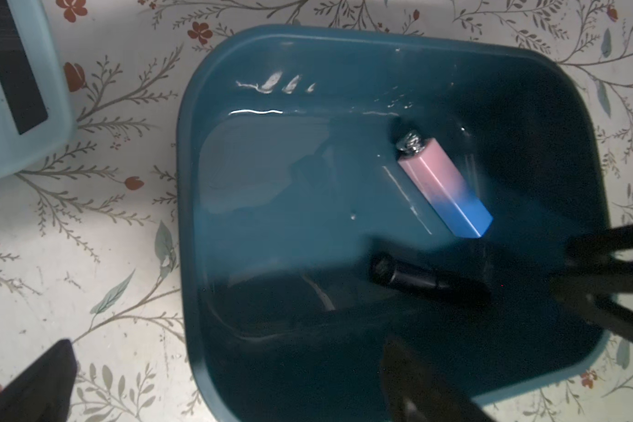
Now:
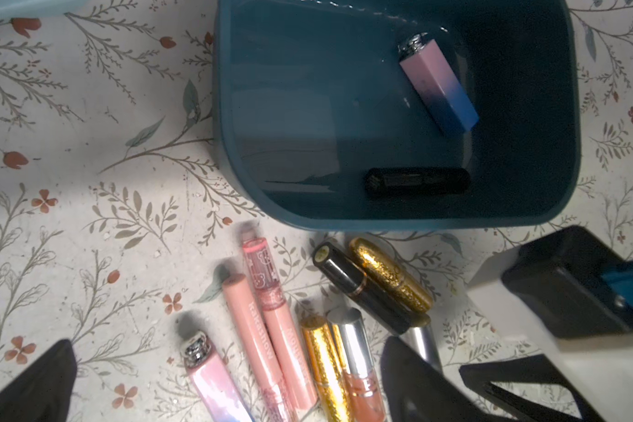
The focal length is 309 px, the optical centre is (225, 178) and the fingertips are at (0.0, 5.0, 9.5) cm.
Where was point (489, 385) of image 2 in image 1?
out of view
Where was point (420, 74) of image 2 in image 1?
[422, 177]
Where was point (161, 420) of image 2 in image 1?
out of view
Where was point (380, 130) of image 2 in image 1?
[383, 243]
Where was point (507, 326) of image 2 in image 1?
out of view
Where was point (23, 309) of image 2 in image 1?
out of view
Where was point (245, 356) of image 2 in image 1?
out of view
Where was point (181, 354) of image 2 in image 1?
out of view
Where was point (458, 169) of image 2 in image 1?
[475, 281]
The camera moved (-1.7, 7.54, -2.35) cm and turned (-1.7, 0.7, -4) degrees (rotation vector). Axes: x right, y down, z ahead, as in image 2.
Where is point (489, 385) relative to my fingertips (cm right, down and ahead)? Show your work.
Same point in image 1: out of view, so can't triangulate
Depth by eye ≈ 20.2 cm
Right of the camera ≈ 17.3 cm
Down from the camera ≈ 12.7 cm
From the fingertips = (right, down, depth) - fingertips = (17.3, 12.7, 20.2) - (0.0, 5.0, 9.5) = (17.3, 7.7, 10.7) cm
Between the fingers? no
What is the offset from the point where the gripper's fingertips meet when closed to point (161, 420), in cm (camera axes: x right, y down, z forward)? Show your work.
Same point in image 1: out of view, so can't triangulate
Depth by eye ≈ 18.4 cm
Right of the camera ≈ -3.8 cm
Down from the camera ≈ 13.5 cm
From the fingertips = (right, down, depth) - fingertips = (-3.8, 13.5, 18.4) - (0.0, 5.0, 9.5) = (-3.8, 8.5, 8.9) cm
Between the fingers? no
